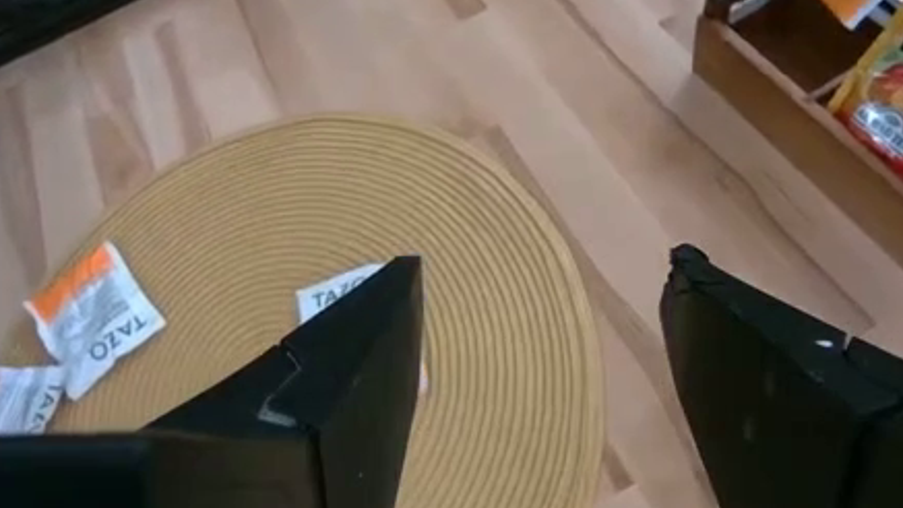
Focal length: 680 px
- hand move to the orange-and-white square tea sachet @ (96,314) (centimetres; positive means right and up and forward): [-25.2, -16.8, 25.5]
